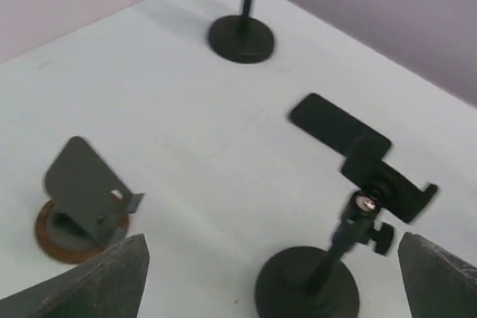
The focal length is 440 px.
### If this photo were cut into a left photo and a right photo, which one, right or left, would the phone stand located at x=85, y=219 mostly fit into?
Left.

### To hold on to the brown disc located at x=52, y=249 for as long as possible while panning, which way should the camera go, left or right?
Left.

